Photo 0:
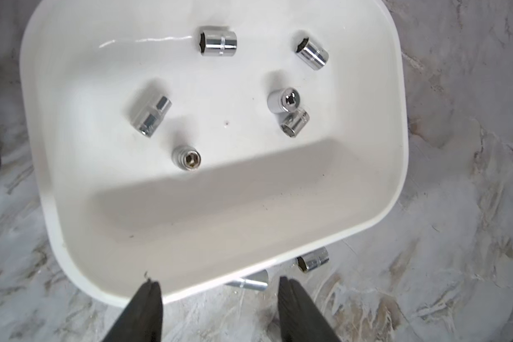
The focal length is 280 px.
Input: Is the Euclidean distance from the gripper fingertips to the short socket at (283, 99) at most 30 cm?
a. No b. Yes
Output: b
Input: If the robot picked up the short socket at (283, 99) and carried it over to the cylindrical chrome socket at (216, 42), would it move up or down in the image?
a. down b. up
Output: b
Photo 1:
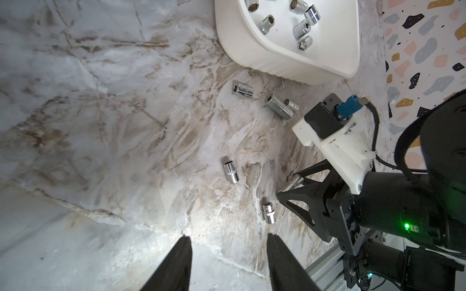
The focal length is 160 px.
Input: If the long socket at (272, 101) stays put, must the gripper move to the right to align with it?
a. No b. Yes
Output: b
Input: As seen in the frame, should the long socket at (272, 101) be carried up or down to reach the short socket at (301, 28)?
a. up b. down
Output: a
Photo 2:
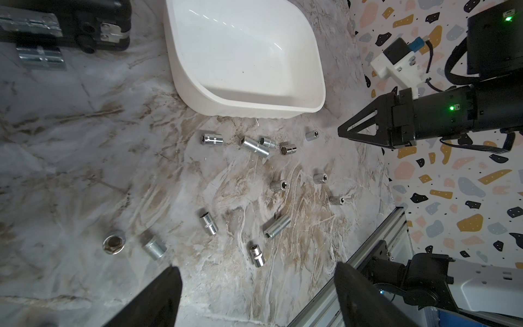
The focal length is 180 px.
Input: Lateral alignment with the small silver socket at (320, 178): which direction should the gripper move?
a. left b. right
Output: b
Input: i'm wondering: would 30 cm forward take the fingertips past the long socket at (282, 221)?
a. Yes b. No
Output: a
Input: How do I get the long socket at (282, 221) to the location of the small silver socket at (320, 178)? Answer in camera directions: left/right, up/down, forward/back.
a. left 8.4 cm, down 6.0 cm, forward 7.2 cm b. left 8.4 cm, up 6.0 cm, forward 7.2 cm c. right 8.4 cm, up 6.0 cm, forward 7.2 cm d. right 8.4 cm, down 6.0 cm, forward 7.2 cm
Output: c
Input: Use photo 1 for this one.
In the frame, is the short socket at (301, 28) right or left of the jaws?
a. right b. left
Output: a
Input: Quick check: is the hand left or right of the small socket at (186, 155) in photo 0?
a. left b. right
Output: b
